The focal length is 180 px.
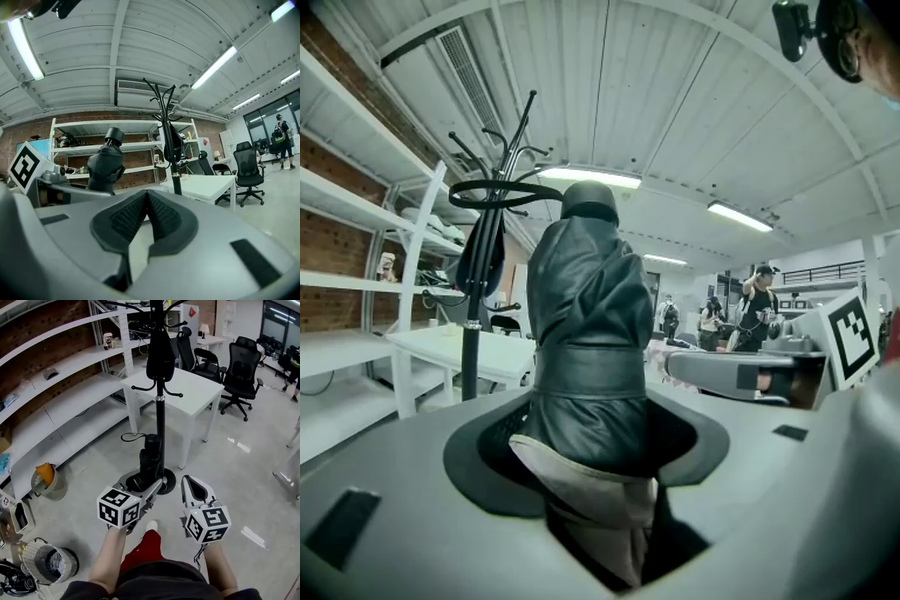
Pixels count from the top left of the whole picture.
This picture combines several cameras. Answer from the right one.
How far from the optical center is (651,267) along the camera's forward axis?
4.891 m

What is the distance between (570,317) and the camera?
81 millimetres

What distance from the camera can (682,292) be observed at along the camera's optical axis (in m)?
5.107

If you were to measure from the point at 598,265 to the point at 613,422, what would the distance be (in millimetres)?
77

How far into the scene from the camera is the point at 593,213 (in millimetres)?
120

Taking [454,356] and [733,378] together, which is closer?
[733,378]

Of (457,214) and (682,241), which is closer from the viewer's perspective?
(457,214)

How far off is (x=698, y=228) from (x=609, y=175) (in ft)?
7.776

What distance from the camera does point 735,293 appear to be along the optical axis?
5.070m

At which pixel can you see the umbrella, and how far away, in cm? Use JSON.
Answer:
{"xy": [587, 330], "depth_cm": 8.0}

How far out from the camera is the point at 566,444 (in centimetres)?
6.4

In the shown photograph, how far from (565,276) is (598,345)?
0.127 feet

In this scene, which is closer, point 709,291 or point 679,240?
point 679,240

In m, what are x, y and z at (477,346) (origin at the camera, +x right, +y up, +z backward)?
(-0.345, -0.134, -0.426)

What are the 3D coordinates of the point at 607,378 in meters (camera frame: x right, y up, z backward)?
(0.004, -0.036, -0.077)

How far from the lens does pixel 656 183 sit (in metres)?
2.078

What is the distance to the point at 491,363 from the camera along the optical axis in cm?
67.0

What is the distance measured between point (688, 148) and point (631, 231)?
7.974 ft
